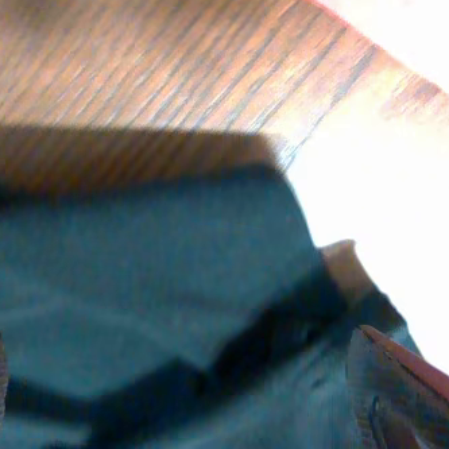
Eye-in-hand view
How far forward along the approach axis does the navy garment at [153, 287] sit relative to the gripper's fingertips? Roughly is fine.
Around 7 centimeters forward.

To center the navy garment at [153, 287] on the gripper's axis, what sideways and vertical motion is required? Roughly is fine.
It's 1 centimeter left and 3 centimeters down in the gripper's frame.

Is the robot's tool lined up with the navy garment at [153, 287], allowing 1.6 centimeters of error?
No

